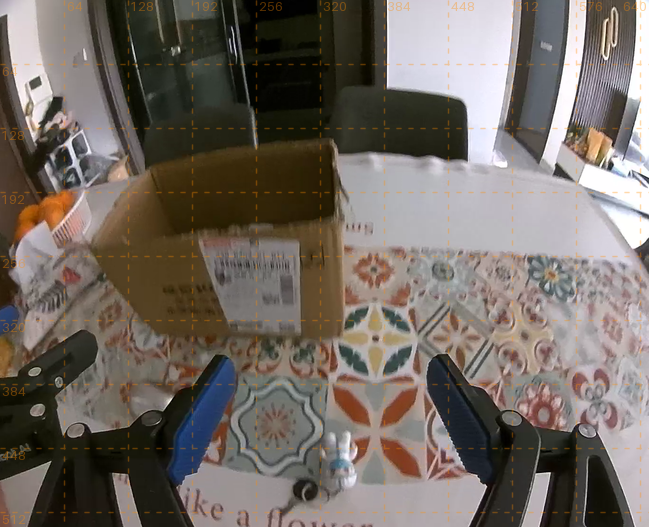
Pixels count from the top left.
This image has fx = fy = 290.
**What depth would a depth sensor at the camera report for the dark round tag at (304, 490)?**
7.6 inches

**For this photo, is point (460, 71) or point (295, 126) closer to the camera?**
Point (460, 71)

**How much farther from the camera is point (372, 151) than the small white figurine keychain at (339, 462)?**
22.2 inches

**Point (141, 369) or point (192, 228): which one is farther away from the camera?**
Point (192, 228)

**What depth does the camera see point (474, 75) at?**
42.2 inches

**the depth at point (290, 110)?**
119.5 inches

